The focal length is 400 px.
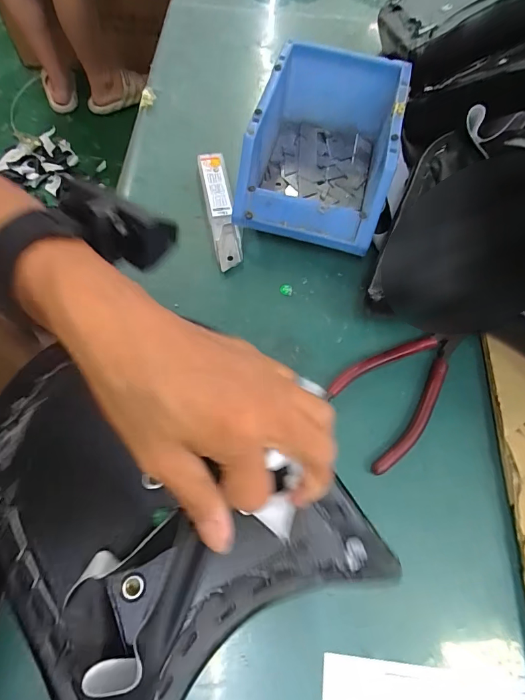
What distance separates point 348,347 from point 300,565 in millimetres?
166

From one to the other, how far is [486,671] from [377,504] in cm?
10.4

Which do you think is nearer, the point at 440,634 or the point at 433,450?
the point at 440,634

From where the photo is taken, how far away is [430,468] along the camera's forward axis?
11.31 inches

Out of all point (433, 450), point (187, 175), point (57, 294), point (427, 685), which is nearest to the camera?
point (57, 294)

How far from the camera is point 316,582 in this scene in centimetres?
22.0

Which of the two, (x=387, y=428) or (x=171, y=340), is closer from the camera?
(x=171, y=340)

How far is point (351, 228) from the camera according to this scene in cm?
32.8

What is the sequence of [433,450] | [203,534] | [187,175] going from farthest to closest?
[187,175] → [433,450] → [203,534]

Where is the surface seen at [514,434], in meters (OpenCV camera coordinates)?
(0.179, 0.060, 0.294)

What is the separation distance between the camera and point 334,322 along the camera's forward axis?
1.099ft

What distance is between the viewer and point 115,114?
137.4cm

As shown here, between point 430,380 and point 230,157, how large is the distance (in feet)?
0.911

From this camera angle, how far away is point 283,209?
328 mm

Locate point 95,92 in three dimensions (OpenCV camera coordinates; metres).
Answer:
(-0.556, -0.858, 1.314)

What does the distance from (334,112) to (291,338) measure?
250mm

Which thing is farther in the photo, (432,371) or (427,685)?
(432,371)

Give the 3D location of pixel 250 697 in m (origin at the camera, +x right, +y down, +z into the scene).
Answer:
(-0.007, 0.194, 0.231)

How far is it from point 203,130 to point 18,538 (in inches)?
14.97

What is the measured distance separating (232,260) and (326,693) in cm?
30.2

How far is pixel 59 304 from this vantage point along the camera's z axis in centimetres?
17.0

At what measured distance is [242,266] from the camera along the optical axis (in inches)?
13.79

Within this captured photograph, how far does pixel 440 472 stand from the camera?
286 mm
